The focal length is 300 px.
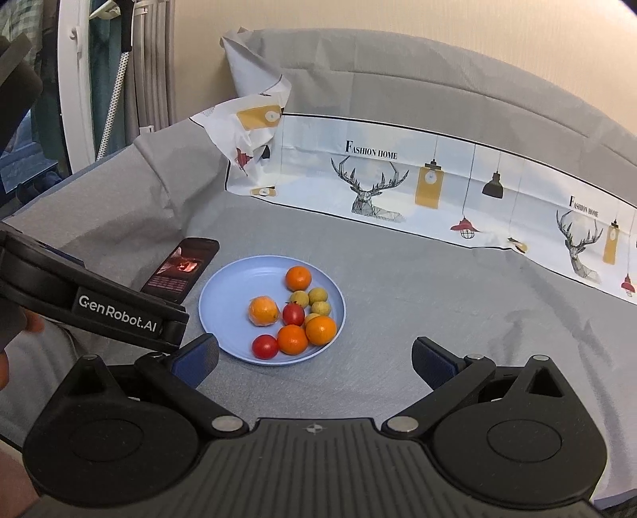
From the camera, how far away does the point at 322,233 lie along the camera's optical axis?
56.9 cm

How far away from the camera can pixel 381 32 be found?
1.770ft

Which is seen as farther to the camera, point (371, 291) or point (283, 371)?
point (371, 291)

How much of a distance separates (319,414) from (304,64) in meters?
0.726

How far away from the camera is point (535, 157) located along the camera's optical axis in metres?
0.543

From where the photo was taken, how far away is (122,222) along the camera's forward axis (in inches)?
13.91

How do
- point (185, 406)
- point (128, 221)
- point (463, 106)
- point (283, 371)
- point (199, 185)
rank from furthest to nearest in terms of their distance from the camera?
point (463, 106)
point (199, 185)
point (128, 221)
point (283, 371)
point (185, 406)

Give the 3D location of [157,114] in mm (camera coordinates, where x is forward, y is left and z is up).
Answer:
(852, 568, 544)

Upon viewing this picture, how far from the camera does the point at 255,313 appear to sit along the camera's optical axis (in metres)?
0.365

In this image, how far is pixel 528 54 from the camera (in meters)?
0.485

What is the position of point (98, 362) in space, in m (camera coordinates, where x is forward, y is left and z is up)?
(0.073, 0.071, -0.031)

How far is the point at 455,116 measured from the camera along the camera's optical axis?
57.3cm

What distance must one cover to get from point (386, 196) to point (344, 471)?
698mm

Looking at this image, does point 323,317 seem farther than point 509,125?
No

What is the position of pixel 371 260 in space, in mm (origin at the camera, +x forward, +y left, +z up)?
(519, -96, 12)

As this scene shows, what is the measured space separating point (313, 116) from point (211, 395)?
0.632 m

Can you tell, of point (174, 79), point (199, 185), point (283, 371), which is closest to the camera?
point (283, 371)

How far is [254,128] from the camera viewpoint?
0.650 m

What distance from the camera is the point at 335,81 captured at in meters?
0.610

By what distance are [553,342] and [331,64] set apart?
751 mm

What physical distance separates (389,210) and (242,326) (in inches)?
17.24

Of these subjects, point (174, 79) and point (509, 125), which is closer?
point (509, 125)

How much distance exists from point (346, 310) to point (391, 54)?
0.588 metres
